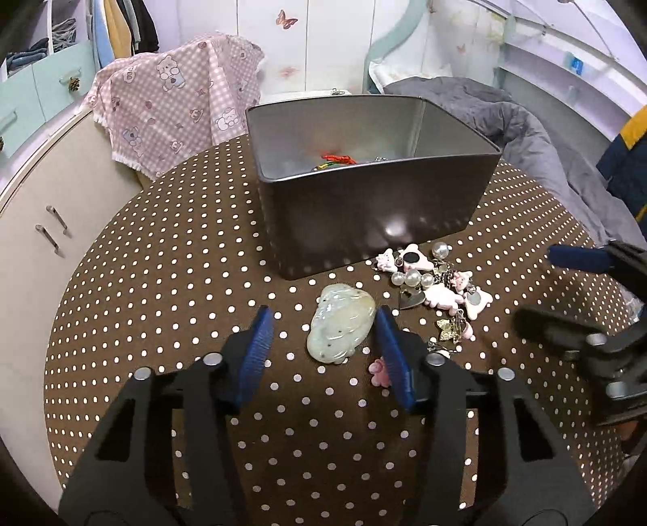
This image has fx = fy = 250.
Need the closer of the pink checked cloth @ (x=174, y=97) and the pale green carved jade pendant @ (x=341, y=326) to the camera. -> The pale green carved jade pendant
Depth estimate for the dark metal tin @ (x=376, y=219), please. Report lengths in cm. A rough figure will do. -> Roughly 12 cm
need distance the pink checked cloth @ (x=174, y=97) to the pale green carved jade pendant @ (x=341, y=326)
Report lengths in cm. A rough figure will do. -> Roughly 88 cm
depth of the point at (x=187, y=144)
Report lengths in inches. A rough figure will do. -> Roughly 29 in
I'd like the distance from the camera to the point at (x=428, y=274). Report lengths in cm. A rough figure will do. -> Roughly 13 cm
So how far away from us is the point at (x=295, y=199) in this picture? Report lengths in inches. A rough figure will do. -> Roughly 4 in
